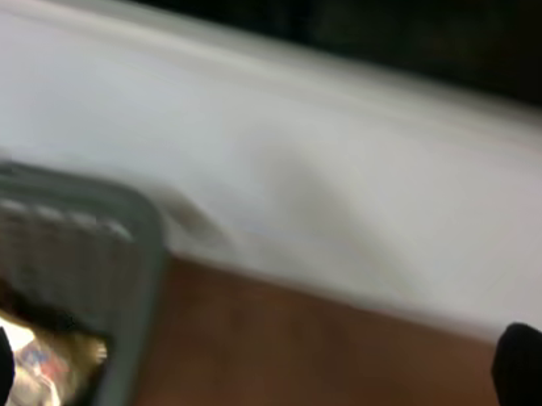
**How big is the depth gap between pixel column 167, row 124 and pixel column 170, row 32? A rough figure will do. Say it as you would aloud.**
Seventy-eight millimetres.

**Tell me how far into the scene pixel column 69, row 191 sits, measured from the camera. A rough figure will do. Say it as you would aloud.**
Four hundred nineteen millimetres.

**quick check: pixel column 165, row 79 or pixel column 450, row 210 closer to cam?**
Pixel column 165, row 79.

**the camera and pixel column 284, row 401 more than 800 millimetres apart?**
No.

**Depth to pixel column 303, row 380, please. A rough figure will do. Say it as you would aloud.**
Six hundred twenty-five millimetres.

